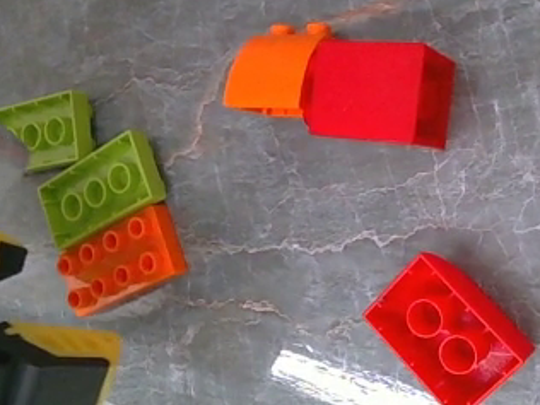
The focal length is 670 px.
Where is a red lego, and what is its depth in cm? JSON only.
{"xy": [448, 332], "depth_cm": 21.8}
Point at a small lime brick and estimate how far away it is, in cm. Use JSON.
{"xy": [50, 123], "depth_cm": 30.8}
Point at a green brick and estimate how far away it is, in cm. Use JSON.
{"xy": [115, 181], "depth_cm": 29.1}
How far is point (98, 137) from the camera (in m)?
0.31
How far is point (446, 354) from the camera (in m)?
0.22
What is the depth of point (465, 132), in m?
0.23
